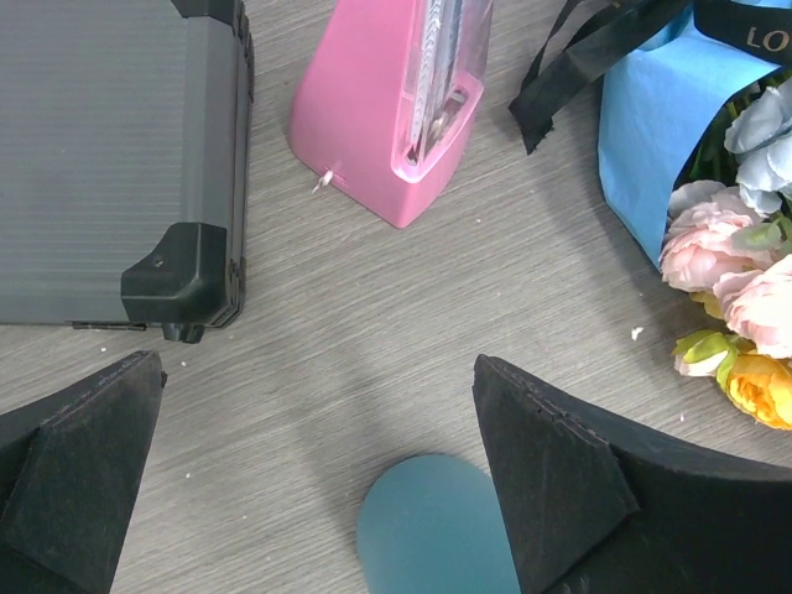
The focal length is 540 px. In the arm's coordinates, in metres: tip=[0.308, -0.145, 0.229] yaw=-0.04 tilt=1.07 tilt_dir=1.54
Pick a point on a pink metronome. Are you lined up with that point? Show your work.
Pink metronome: at (389, 93)
Where the gripper would land if lowered vertically: (322, 387)
Offset right in the image ≈ 0.034 m
Offset up in the image ≈ 0.135 m
Image right, in the arm's axes = (cos(yaw), sin(yaw)) = (cos(-0.04), sin(-0.04)) = (0.999, -0.040)
Image up, in the arm's axes = (-sin(yaw), cos(yaw)) = (0.040, 0.999)
Move = offset right × image right + offset up × image up = 0.034 × (0.999, -0.040) + 0.135 × (0.040, 0.999) = (0.039, 0.134) m
Goal = tip + move = (0.308, -0.145) + (0.039, 0.134) = (0.347, -0.011) m
Distance to move = √(0.039² + 0.134²) = 0.140 m
Lined up (within 0.02 m)? 0.140 ≥ 0.02, so no
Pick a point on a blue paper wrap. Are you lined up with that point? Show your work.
Blue paper wrap: at (677, 79)
Where the gripper would land if lowered vertically: (322, 387)
Offset right in the image ≈ 0.195 m
Offset up in the image ≈ 0.163 m
Image right, in the arm's axes = (cos(yaw), sin(yaw)) = (cos(-0.04), sin(-0.04)) = (0.999, -0.040)
Image up, in the arm's axes = (-sin(yaw), cos(yaw)) = (0.040, 0.999)
Move = offset right × image right + offset up × image up = 0.195 × (0.999, -0.040) + 0.163 × (0.040, 0.999) = (0.201, 0.155) m
Goal = tip + move = (0.308, -0.145) + (0.201, 0.155) = (0.509, 0.010) m
Distance to move = √(0.201² + 0.155²) = 0.254 m
Lined up (within 0.02 m)? 0.254 ≥ 0.02, so no
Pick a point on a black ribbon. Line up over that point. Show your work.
Black ribbon: at (578, 62)
Where the gripper would land if lowered vertically: (322, 387)
Offset right in the image ≈ 0.159 m
Offset up in the image ≈ 0.197 m
Image right, in the arm's axes = (cos(yaw), sin(yaw)) = (cos(-0.04), sin(-0.04)) = (0.999, -0.040)
Image up, in the arm's axes = (-sin(yaw), cos(yaw)) = (0.040, 0.999)
Move = offset right × image right + offset up × image up = 0.159 × (0.999, -0.040) + 0.197 × (0.040, 0.999) = (0.167, 0.190) m
Goal = tip + move = (0.308, -0.145) + (0.167, 0.190) = (0.475, 0.045) m
Distance to move = √(0.167² + 0.190²) = 0.253 m
Already lined up (within 0.02 m)? 0.253 ≥ 0.02, so no
